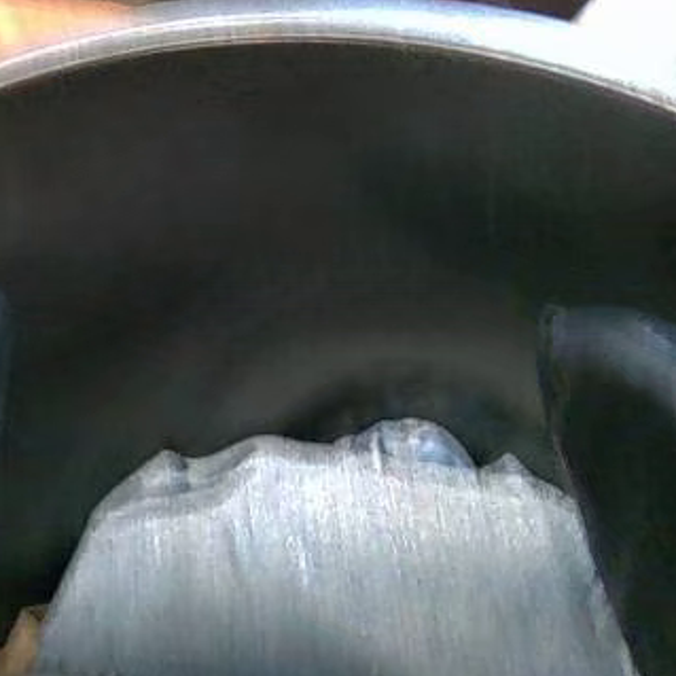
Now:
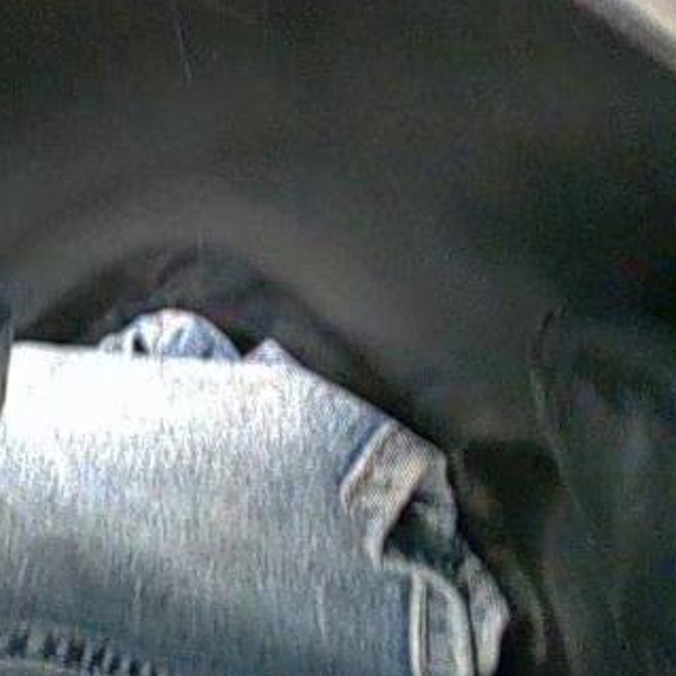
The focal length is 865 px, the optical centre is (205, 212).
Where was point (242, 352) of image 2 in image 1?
[479, 464]
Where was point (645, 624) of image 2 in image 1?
on the gripper
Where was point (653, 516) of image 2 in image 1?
on the gripper
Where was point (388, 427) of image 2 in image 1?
hidden
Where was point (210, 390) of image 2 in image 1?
[449, 492]
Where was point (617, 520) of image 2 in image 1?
on the gripper
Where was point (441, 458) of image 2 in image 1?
out of view
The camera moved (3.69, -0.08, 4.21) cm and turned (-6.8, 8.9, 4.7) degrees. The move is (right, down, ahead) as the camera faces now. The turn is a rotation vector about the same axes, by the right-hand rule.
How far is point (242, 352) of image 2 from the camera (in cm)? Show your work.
Same point in image 1: (479, 464)
Lens distortion: small
With the camera's turn undone = (479, 464) rotated by (6.8, -8.9, -4.7) degrees = (346, 332)
Shift in x = 346 - 242 = 104 px
Pixels from centre = 346 - 205 = 141 px
Depth = (focal length * move right - pixels from centre * move ahead) / shift = (865 * 3.69 - 141 * 4.21) / 104 = (3191.85 - 593.61) / 104 = 2598.24 / 104 = 25.0 cm
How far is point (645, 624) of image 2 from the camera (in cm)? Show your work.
Same point in image 1: it moves with the camera, so can't triangulate
Depth ≈ 7.8 cm
